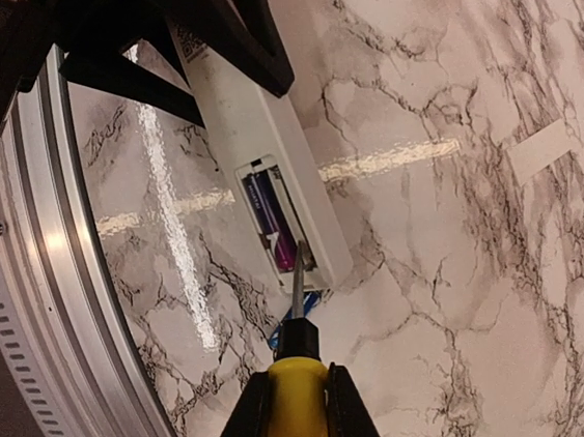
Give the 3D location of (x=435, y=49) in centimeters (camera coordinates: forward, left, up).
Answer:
(19.0, -8.8, 10.3)

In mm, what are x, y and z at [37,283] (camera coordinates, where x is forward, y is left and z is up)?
(201, 174, -46)

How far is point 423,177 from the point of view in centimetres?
20.1

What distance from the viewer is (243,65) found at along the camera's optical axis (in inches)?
4.74

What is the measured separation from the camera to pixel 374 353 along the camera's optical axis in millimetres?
214

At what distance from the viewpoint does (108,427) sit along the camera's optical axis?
21.7cm

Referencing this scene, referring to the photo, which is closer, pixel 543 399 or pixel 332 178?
pixel 332 178

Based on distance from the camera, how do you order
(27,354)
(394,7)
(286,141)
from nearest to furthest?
(286,141)
(394,7)
(27,354)

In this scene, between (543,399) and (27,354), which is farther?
(543,399)

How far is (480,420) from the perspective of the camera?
0.227 metres

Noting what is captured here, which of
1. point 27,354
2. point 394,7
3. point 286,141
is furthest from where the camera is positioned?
point 27,354

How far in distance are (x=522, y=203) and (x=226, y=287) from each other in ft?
0.649

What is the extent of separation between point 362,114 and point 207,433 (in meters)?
0.236

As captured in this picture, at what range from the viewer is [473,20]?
7.40 inches

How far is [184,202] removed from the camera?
198mm

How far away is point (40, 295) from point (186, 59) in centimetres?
18.8

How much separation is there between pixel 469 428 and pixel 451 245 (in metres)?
0.158

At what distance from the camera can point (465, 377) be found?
22.0cm

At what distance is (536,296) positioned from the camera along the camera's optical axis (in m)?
0.214

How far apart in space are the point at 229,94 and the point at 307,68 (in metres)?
0.072

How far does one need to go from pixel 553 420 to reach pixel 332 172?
310mm

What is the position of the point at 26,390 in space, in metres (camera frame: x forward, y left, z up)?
(0.211, 0.214, -0.143)
